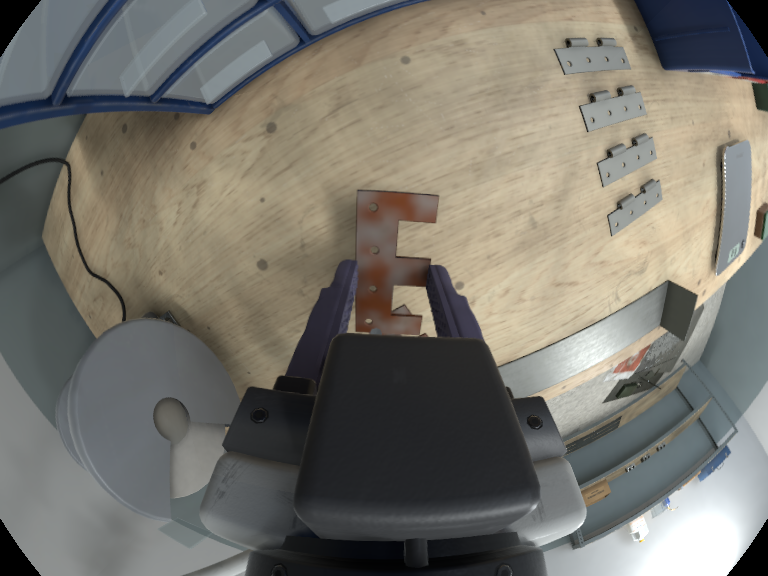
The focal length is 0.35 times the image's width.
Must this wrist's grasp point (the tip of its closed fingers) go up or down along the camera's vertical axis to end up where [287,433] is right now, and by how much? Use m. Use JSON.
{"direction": "down", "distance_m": 0.041}

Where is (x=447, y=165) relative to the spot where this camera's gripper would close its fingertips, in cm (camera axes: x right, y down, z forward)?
(4.3, -8.5, 2.0)

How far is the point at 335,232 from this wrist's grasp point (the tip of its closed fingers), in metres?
0.075

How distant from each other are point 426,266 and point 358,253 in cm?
4.3

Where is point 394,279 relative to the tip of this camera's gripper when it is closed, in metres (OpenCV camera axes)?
(0.001, 0.003, 0.004)

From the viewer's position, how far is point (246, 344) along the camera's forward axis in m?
0.278

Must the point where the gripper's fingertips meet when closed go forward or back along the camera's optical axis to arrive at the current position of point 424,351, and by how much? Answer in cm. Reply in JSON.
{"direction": "back", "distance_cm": 12.2}

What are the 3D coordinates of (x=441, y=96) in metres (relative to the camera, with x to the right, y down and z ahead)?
(0.043, -0.142, 0.162)

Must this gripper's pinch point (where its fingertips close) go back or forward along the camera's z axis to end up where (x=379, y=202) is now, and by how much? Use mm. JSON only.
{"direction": "back", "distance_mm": 20}

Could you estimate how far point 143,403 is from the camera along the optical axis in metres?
0.143

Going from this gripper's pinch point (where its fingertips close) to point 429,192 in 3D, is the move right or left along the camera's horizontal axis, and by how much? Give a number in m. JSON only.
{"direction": "right", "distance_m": 0.030}

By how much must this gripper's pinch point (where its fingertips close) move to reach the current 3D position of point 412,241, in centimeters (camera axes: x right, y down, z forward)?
(1.8, -3.0, 5.0)

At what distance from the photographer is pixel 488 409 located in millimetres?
35

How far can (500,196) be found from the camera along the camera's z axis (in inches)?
7.78

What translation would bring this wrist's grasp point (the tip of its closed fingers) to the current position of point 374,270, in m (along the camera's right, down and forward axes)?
(-0.011, -0.002, 0.001)

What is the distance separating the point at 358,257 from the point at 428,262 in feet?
0.143

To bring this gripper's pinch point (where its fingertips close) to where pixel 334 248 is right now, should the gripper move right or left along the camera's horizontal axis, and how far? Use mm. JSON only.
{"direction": "left", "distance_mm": 47}

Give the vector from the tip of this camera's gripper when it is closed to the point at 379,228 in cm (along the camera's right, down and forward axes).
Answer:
(-0.8, -2.6, -1.2)

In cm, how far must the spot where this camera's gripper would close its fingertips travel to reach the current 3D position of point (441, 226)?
7.3

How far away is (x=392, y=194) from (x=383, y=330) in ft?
0.312
